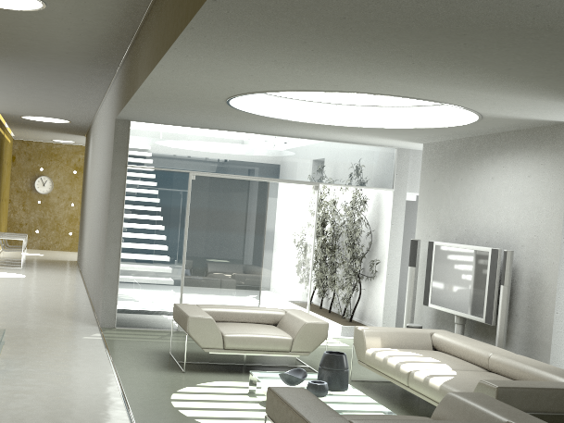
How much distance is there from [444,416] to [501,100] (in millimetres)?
2797

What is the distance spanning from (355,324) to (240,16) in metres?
8.15

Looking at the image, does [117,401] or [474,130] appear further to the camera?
[474,130]

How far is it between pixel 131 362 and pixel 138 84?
9.29 feet

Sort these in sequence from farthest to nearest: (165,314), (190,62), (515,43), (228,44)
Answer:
(165,314), (190,62), (228,44), (515,43)

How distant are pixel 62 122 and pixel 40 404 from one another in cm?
1259

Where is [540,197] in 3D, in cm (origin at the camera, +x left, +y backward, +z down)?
(-251, -812, -13)

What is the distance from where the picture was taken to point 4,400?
6.36m

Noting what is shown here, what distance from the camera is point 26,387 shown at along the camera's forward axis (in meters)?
6.86

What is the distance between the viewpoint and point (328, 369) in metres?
6.82

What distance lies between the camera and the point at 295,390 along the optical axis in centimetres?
498

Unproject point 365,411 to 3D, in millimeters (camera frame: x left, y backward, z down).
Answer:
(-632, -6212, 1518)

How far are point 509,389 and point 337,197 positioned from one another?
307 inches

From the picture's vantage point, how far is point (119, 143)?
10.5 m

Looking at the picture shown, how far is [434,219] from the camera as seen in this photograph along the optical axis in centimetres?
1027

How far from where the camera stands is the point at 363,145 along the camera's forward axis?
11441mm

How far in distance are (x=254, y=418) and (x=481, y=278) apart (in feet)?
10.7

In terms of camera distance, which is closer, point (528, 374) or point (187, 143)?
point (528, 374)

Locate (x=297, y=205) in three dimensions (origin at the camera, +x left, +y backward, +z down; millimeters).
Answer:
(-210, -11154, -73)

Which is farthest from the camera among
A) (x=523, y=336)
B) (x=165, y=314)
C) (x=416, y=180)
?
(x=416, y=180)

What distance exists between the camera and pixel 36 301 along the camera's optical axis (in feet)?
41.3

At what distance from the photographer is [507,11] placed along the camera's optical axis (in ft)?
13.3

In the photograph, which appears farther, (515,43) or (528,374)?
(528,374)
